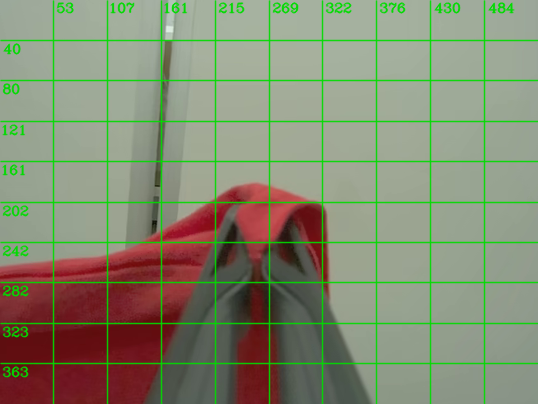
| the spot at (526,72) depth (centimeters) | 64.7 |
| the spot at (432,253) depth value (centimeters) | 65.6 |
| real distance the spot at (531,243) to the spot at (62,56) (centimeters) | 81.5 |
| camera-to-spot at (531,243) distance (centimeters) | 65.8 |
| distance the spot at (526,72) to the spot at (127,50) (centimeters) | 63.9 |
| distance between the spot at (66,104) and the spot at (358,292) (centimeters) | 56.7 |
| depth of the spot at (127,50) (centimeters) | 64.7 |
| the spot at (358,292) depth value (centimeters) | 65.5 |
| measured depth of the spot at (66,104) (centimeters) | 65.1 |
